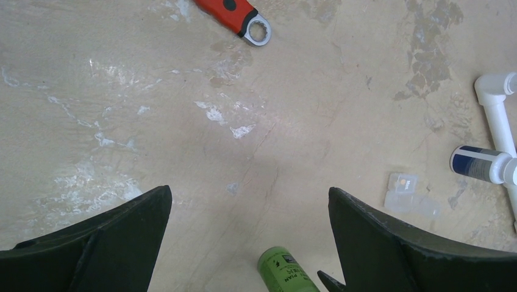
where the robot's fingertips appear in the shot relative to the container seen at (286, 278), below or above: Above
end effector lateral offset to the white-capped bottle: Right: 352mm
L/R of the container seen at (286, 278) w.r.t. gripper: Right
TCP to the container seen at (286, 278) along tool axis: 9mm
